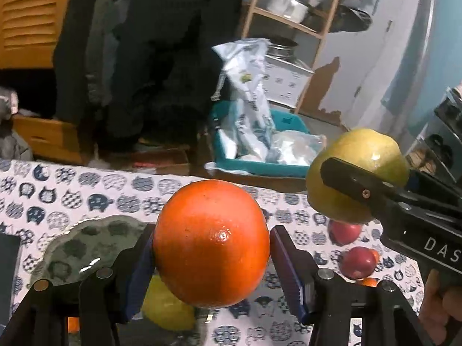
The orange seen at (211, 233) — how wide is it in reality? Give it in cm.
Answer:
5.0 centimeters.
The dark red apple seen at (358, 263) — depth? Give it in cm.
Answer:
34.9 centimeters.
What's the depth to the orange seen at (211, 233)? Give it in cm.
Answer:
8.4 centimeters.
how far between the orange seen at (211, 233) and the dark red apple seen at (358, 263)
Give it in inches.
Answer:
16.5 inches.
